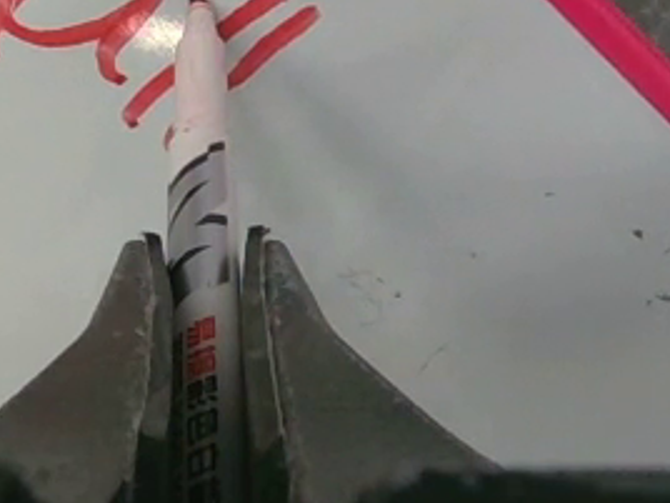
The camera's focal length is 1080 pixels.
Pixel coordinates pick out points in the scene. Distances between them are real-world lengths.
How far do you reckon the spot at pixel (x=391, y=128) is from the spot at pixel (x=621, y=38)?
Looks like 0.040m.

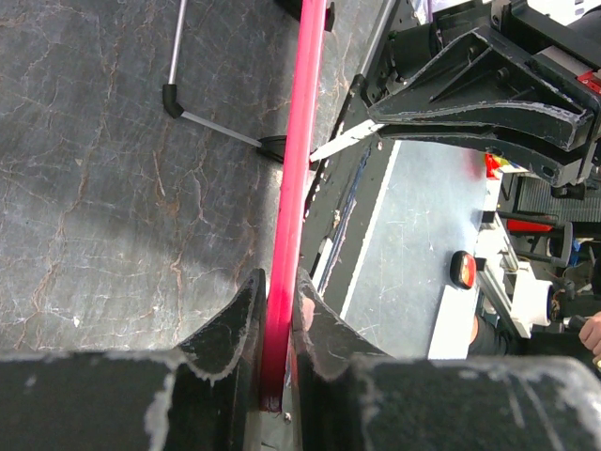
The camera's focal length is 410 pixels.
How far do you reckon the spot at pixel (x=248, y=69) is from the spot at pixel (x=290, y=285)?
Looks like 0.313m.

